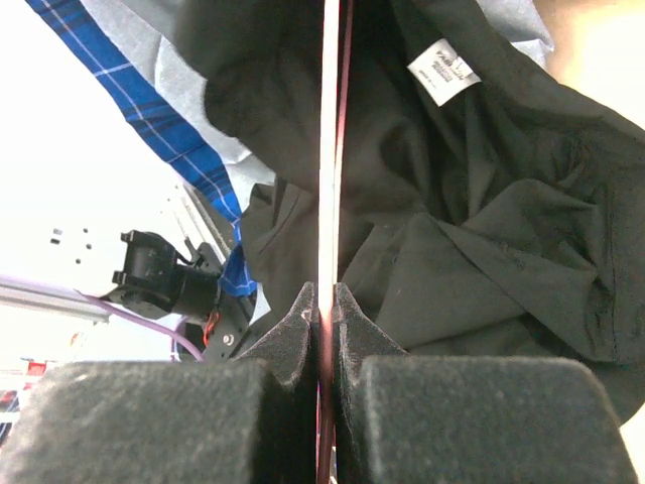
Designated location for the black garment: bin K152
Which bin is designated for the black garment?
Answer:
The black garment is designated for bin K152.
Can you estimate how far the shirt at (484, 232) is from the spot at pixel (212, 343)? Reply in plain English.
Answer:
Around 39cm.
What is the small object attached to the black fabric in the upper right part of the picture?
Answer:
It is a white label with dark printing on it.
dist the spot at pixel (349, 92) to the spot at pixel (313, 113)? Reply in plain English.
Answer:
Approximately 3cm.
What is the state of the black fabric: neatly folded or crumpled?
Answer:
Crumpled
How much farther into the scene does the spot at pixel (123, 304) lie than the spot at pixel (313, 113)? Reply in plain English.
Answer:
Looks like 23cm.
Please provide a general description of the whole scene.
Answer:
A view from a gripper shows its dark jaws at the bottom of the picture, with a pile of crumpled fabric beyond them. The fabric includes black, grey and blue plaid cloth lying on a light surface. Black mechanical equipment and a purple cable are visible on the left.
